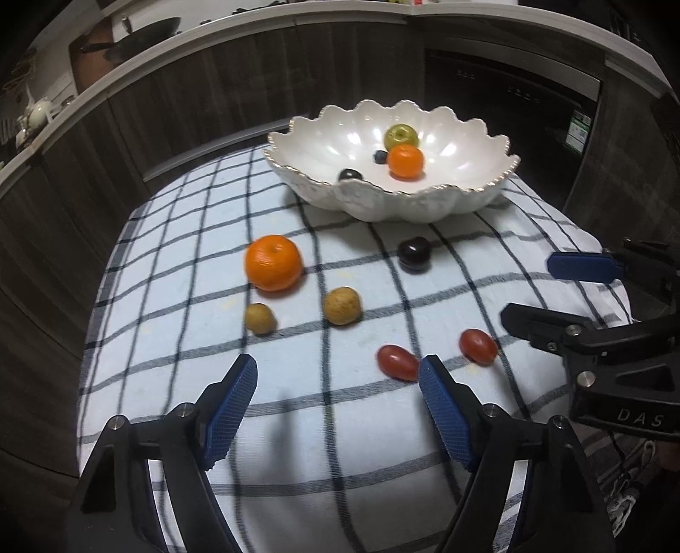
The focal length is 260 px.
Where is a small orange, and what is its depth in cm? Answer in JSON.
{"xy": [272, 263], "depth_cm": 18.8}
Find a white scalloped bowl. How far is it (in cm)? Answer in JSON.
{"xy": [468, 163], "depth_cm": 27.5}
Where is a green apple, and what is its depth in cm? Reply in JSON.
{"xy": [400, 133], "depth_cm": 28.1}
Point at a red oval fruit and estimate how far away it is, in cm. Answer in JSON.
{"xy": [478, 346], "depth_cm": 14.7}
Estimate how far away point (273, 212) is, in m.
0.28
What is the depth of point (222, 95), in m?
0.55
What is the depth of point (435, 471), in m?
0.12
